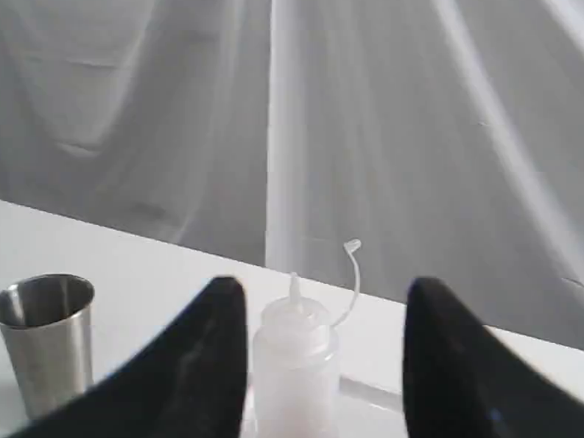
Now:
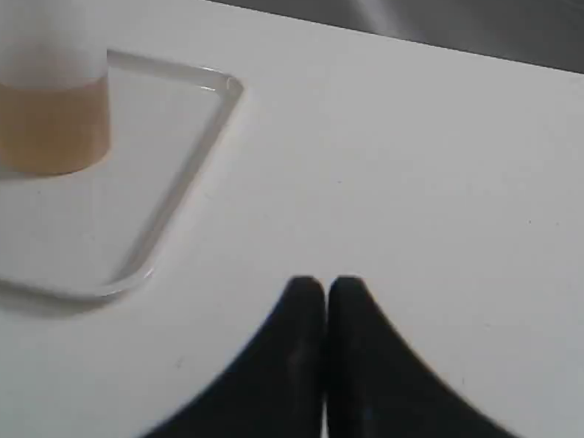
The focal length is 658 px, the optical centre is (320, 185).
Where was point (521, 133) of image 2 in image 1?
out of view
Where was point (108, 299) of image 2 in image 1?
out of view
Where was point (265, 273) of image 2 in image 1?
out of view
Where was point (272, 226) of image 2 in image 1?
out of view
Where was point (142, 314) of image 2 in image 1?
out of view
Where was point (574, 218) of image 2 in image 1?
out of view
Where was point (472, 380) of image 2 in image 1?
out of view
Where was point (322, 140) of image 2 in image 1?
out of view
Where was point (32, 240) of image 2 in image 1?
out of view
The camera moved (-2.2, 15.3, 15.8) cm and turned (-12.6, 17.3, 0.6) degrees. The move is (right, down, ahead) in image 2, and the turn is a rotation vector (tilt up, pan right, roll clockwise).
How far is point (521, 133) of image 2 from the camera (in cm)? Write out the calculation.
Match in image 1: out of view, so can't triangulate
Estimated depth ≈ 52.7 cm
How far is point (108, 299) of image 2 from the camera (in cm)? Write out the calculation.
Match in image 1: out of view, so can't triangulate
Estimated depth ≈ 32.8 cm
